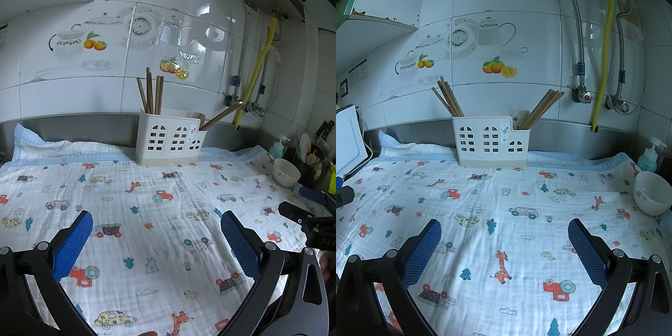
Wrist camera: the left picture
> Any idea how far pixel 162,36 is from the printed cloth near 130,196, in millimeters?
440 mm.
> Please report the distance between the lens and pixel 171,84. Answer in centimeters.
43.8 cm.
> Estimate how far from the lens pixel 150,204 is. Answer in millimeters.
303 mm.
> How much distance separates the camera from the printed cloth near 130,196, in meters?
0.309 m.
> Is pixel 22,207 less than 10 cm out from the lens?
No.
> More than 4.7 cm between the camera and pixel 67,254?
Yes.
